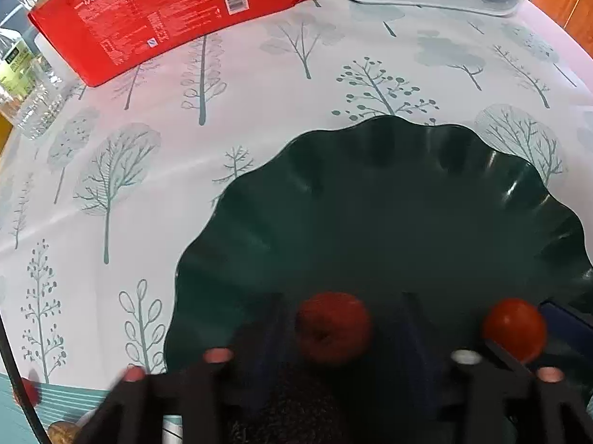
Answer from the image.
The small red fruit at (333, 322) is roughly 3.2 centimetres across.
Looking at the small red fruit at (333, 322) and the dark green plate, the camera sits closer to the small red fruit.
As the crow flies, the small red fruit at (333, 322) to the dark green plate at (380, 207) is 7.1 centimetres.
